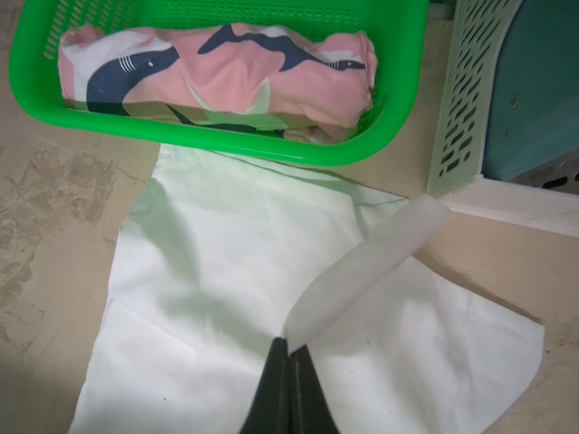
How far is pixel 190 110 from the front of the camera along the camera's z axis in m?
0.25

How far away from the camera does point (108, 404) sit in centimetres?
27.8

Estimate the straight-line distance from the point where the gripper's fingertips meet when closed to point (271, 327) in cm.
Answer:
18.3

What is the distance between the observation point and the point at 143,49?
0.22 m

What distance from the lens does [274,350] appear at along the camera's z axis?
0.278ft

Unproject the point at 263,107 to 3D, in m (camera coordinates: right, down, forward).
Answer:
(-0.024, -0.095, 0.227)

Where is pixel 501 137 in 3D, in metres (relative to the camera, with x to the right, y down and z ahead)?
(0.145, -0.051, 0.166)

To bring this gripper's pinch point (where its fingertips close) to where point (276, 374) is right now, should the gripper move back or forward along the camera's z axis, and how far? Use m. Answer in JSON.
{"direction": "back", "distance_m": 0.021}

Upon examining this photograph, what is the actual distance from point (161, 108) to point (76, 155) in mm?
176

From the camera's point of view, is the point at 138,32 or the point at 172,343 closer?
the point at 138,32

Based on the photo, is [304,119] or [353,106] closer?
[353,106]

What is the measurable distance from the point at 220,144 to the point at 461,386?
0.981 ft

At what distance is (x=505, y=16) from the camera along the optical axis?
0.606 ft

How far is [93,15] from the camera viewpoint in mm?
287

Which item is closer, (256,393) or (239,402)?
(256,393)

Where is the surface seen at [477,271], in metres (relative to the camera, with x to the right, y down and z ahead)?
(0.194, 0.053, 0.252)

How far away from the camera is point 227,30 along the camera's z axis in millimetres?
228

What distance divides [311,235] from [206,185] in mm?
141

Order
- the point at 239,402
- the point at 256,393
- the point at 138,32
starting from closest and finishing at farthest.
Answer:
the point at 256,393 < the point at 138,32 < the point at 239,402

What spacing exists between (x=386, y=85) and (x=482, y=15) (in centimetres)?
11.4

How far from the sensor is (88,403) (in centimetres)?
28.3

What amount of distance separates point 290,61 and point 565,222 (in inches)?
10.91

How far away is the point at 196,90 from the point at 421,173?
246mm

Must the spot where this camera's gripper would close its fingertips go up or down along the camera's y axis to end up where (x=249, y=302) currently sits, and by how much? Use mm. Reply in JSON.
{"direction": "down", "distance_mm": 39}

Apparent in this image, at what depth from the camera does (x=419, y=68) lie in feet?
0.61

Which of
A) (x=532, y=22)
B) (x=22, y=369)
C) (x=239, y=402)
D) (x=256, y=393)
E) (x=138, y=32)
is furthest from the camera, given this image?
(x=22, y=369)

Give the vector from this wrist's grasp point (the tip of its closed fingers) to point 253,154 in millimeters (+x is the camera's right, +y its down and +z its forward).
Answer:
(-29, -97, 100)
